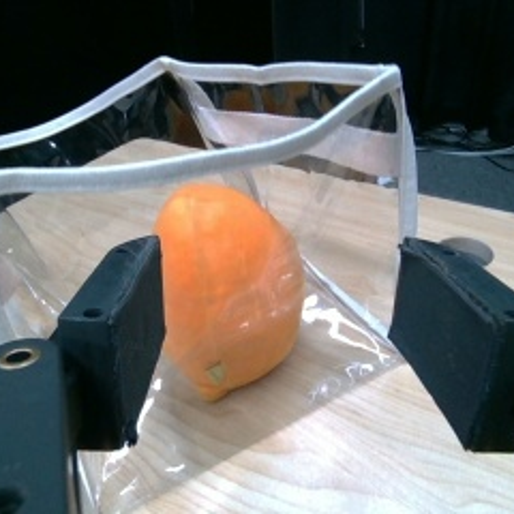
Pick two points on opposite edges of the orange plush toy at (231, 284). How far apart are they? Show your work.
Actual size: about 13.6 cm
Edges: (223, 186), (241, 386)
Apparent size = sqrt((241 - 223)^2 + (386 - 186)^2) = 201 px
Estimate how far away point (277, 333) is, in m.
0.305
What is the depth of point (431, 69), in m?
1.975
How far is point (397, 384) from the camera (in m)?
0.327
